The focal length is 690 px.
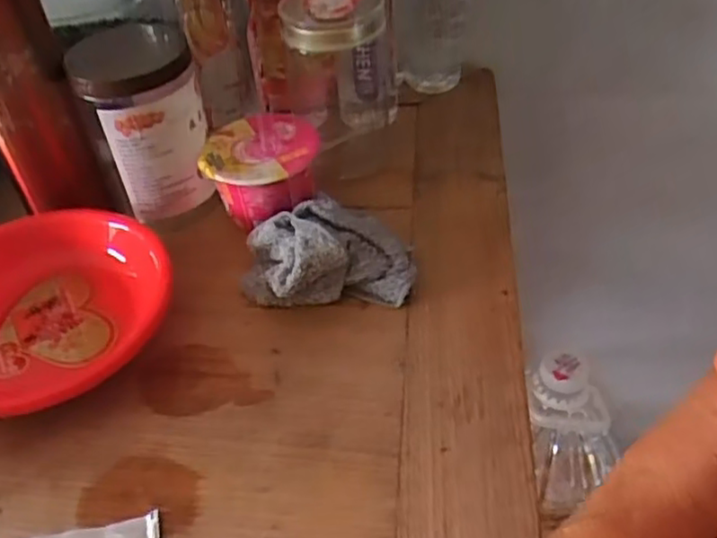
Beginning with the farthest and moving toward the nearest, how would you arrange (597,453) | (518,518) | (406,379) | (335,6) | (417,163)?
(597,453)
(417,163)
(335,6)
(406,379)
(518,518)

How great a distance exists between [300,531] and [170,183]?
30.4cm

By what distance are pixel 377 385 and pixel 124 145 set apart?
273 mm

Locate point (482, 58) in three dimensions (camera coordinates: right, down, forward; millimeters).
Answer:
(146, -247, 808)

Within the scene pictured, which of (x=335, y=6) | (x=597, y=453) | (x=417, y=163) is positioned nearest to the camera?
(x=335, y=6)

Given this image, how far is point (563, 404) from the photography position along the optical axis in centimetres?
90.9

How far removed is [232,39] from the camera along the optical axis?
598mm

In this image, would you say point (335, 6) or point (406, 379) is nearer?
point (406, 379)

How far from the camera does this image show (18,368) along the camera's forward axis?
483mm

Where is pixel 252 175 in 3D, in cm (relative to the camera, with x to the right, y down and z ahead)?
(-8.4, -7.4, 53.9)

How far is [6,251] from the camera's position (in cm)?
51.6

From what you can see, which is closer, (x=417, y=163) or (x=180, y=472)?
(x=180, y=472)

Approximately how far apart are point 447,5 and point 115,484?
0.552m

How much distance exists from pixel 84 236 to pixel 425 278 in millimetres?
277

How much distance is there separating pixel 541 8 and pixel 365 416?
591 mm

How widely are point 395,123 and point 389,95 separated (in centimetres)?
2.8

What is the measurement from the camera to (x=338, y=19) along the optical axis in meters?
0.529

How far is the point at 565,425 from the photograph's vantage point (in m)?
0.871

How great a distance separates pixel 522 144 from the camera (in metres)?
0.981

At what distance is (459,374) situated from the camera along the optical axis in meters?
0.473

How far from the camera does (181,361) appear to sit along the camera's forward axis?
0.498 metres

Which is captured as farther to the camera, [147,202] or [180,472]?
[147,202]

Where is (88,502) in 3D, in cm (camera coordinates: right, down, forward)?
(-16.7, 14.4, 41.9)
